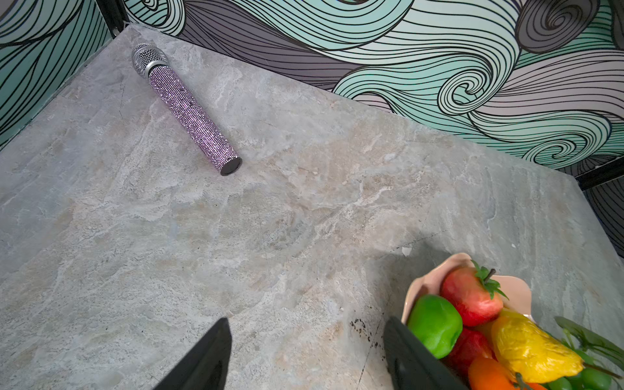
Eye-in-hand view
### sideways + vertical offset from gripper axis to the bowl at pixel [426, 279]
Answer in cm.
Right 15.4 cm, down 12.0 cm.

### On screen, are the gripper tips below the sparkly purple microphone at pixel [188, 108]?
Yes.

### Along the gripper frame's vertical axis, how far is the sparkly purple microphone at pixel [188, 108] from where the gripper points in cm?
Up 5.7 cm.

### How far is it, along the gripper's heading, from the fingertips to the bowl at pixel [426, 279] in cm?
Approx. 14.2 cm.

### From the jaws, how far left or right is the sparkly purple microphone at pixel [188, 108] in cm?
Left 16.6 cm.

